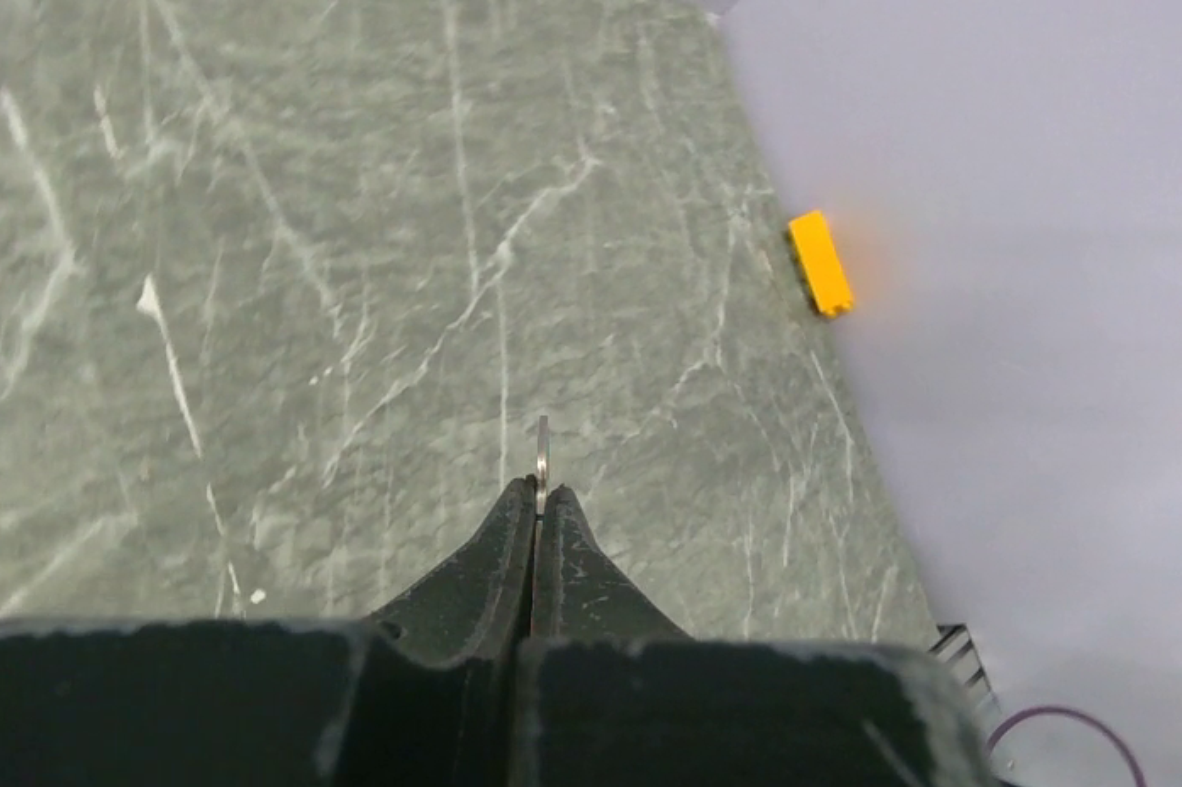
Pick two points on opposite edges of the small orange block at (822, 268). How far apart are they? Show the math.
Actual size ≈ 10.3 cm
Endpoints: (804, 216), (838, 314)
Size in pixels = √((838 − 804)² + (314 − 216)²) = 104 px
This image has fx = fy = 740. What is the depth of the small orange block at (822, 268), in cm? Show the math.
Depth = focal length × actual size / size in pixels = 740 × 10.3 / 104 = 73.3 cm
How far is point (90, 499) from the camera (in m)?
0.339
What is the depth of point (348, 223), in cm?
46.0
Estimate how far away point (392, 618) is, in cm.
8.3
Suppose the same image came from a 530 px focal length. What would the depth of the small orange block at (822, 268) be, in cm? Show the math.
Depth = focal length × actual size / size in pixels = 530 × 10.3 / 104 = 52.5 cm
